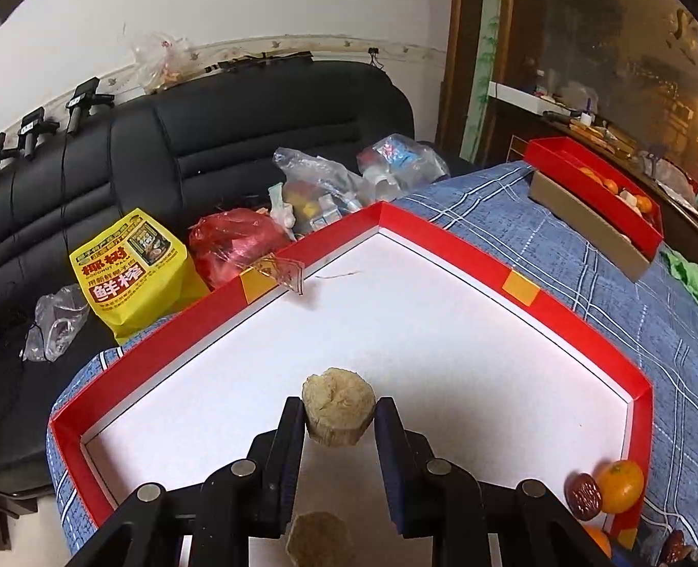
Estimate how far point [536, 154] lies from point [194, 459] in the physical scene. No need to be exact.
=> Looks like 50 cm.
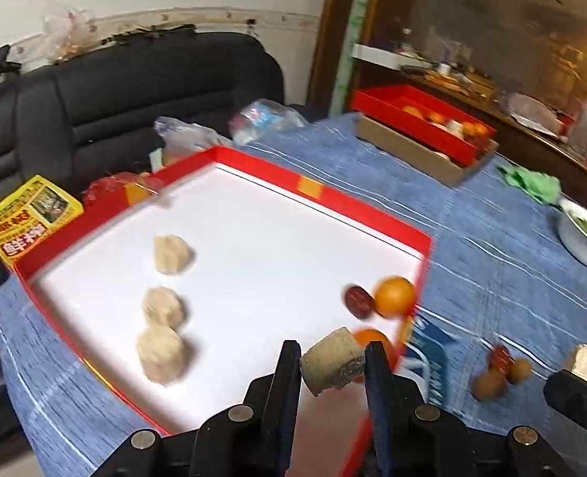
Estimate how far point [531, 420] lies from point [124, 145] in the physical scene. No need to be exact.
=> Looks like 115 cm.
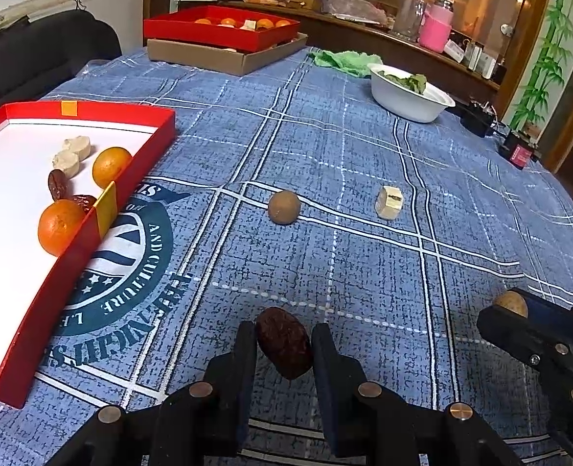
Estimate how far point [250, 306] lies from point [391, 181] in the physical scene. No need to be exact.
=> Looks like 19 cm.
